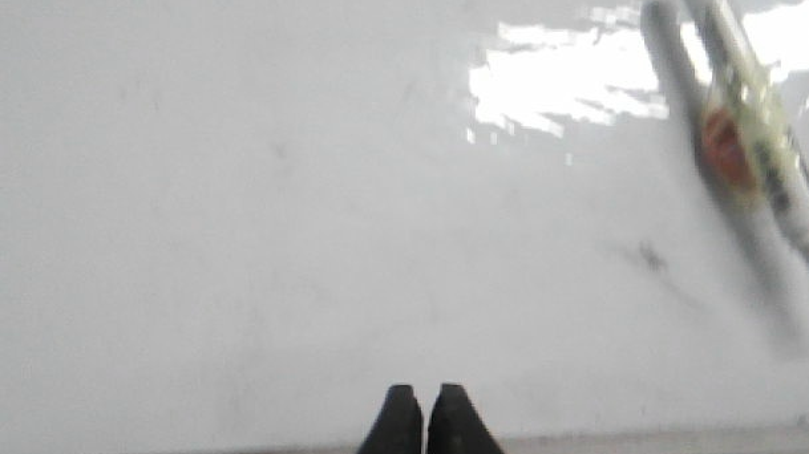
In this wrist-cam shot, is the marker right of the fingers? yes
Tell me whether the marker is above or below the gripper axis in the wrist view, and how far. up: 0.038m
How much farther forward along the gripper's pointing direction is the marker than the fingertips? 0.129m
